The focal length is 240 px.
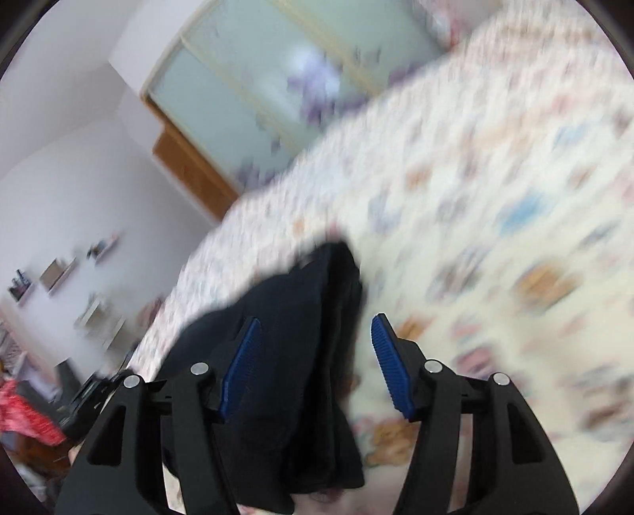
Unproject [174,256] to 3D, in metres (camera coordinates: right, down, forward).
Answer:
(-1.765, -0.012, 2.692)

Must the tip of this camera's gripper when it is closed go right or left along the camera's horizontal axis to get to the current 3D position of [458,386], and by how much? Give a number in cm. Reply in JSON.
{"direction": "right", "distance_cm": 4.5}

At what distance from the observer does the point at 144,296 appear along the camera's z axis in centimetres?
219.2

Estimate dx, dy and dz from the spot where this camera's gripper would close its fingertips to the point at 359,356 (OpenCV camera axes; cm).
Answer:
(2.8, 3.0, 2.6)

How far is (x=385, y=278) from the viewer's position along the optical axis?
0.192m

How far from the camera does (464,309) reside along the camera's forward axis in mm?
122

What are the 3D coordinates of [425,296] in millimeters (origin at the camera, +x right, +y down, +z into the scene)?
(73, 26, 151)

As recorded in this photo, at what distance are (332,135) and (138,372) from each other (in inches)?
45.68

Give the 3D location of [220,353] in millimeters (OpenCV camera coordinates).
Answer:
(-38, 38, 86)

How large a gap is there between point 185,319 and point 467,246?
0.663 meters

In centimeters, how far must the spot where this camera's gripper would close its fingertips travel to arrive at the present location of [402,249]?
11.1

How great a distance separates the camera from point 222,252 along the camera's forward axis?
81.4cm

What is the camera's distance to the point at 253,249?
0.545 metres

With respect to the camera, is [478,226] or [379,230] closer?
[478,226]

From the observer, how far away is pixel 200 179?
301.0cm

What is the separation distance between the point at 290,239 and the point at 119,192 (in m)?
3.145

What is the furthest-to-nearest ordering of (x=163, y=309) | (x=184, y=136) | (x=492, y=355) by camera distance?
(x=184, y=136) → (x=163, y=309) → (x=492, y=355)

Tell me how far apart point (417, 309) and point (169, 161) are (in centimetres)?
379.0

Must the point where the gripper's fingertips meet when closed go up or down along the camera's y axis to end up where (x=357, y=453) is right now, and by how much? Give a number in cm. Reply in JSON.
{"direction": "down", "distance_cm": 6.9}

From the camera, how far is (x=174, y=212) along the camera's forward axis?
2.931 metres

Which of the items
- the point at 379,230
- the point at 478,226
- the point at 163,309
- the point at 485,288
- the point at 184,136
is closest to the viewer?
the point at 485,288

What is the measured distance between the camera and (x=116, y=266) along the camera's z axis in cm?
201.4

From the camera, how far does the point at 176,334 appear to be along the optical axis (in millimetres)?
573

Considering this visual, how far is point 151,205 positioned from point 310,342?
3373 mm

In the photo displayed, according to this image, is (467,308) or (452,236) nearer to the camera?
(467,308)

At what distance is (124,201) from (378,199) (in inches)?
127.32

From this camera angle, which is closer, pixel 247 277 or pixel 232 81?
pixel 247 277
